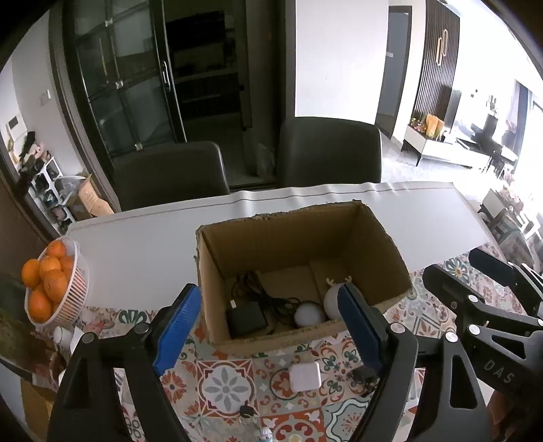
farther from camera: the spot at column 115, row 313 or the spot at column 234, row 374?
The spot at column 115, row 313
What depth would a depth sensor at the camera report for the spot at column 153, row 98?
Roughly 98 cm
how far between the spot at column 101, row 279 and the spot at column 234, row 374
Roughly 37 cm
distance camera the spot at column 132, row 295
Roughly 35 cm
farther from camera: the spot at column 101, row 279 or the spot at column 153, row 184?
The spot at column 153, row 184
